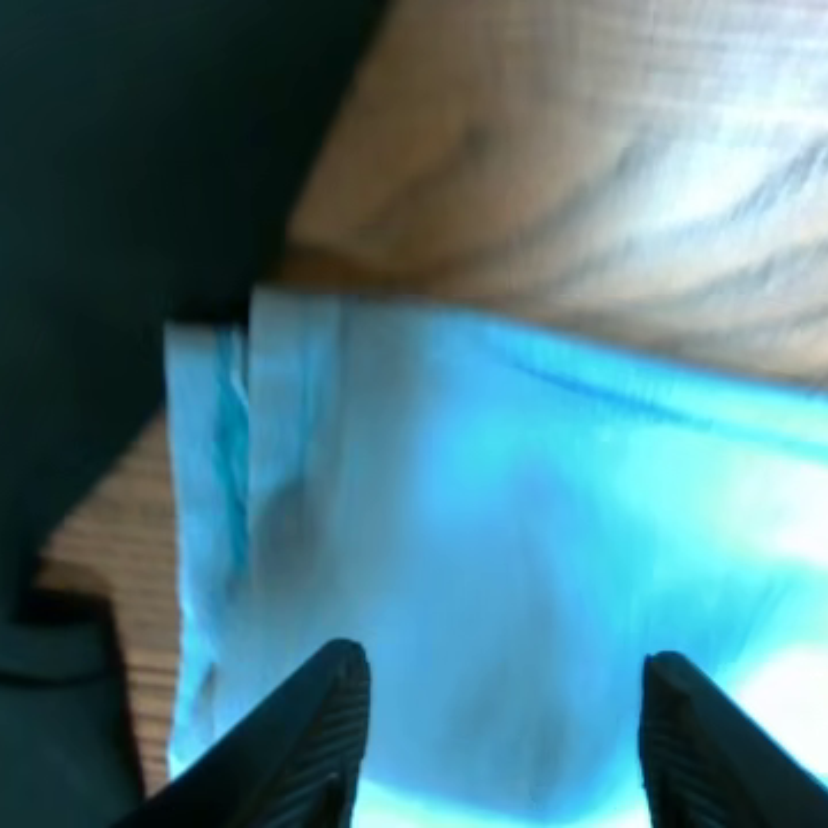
Question: Tell me how the hand must move, in its own frame, to be at the black garment at (x=42, y=152). Give it in metres. Count right and down and forward as positive.
Answer: -0.077, -0.057, 0.060

